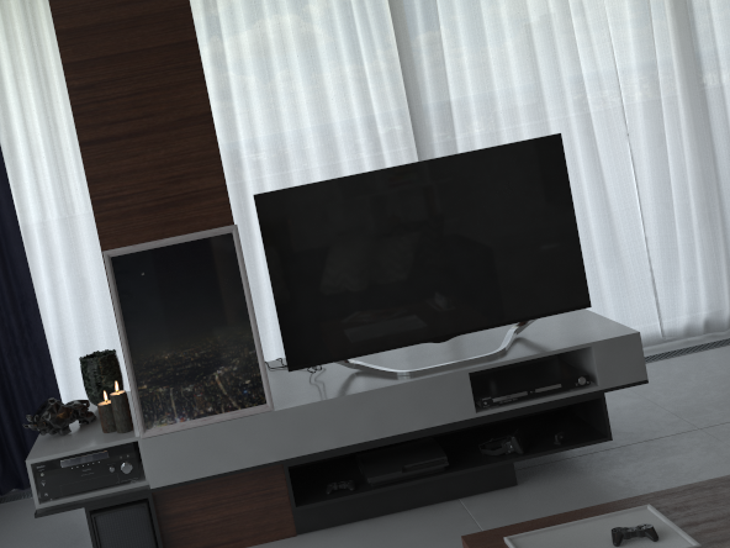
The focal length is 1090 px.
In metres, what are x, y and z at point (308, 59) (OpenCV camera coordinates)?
(-0.28, -1.07, 5.41)

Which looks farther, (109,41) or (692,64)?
(692,64)

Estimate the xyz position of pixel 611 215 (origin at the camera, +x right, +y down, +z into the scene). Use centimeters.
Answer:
(127, -31, 574)

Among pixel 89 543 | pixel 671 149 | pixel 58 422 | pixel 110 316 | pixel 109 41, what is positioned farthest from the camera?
pixel 671 149

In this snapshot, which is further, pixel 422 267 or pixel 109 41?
pixel 422 267

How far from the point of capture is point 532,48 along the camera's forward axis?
5.55 meters

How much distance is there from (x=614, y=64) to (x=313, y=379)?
8.08 ft

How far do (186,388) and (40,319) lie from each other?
163 cm

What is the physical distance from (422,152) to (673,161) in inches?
53.0

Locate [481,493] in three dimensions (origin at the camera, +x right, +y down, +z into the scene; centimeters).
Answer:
(44, 83, 427)

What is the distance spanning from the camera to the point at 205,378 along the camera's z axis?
401cm

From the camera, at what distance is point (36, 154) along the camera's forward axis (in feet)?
17.4

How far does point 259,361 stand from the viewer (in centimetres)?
403

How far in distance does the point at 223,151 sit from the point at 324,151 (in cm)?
51

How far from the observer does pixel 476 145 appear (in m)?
5.65

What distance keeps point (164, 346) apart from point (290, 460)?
633mm

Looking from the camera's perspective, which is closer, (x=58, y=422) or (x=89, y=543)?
(x=58, y=422)

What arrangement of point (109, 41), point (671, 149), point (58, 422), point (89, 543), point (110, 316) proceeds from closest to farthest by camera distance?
point (109, 41), point (58, 422), point (89, 543), point (110, 316), point (671, 149)

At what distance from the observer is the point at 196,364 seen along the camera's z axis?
13.1 feet

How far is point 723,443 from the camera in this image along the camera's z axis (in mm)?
4359

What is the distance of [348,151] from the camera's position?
5.57 meters

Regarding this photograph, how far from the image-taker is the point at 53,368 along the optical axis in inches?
211

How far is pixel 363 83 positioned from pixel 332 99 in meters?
0.19
